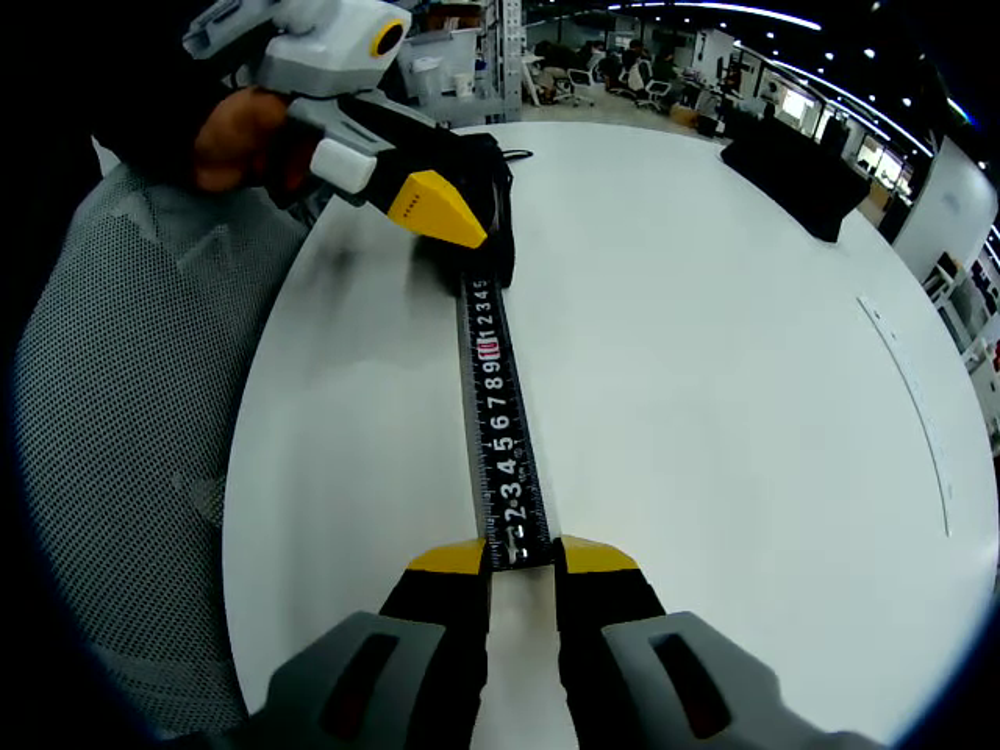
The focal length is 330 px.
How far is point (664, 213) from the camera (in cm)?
25.6
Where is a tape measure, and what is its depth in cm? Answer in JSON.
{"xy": [505, 475], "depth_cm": 12.8}
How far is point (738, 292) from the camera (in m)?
0.202
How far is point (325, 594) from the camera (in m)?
0.110
